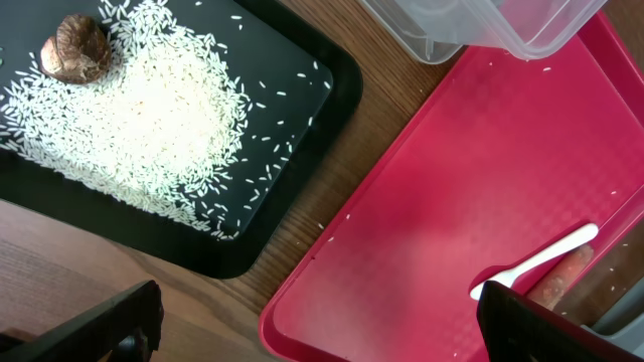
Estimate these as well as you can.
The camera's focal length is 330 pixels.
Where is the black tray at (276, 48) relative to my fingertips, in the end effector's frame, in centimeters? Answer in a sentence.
Measured from the fingertips in the gripper's frame, the black tray at (276, 48) lies 3.3 cm to the left, 5.6 cm up and 17.9 cm forward.
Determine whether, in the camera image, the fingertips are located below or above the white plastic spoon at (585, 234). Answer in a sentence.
In the camera image, the fingertips are below the white plastic spoon at (585, 234).
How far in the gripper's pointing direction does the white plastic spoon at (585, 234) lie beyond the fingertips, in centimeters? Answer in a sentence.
Along the tool axis, the white plastic spoon at (585, 234) sits beyond the tool tip by 22.6 cm.
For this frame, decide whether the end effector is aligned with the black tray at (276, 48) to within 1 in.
nope
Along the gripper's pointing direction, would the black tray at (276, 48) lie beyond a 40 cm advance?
nope
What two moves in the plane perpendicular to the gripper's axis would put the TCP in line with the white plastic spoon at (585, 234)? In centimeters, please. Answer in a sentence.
The in-plane displacement from the gripper axis to the white plastic spoon at (585, 234) amounts to 29.1 cm to the right and 13.8 cm down.
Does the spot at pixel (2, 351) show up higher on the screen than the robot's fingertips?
Nope.
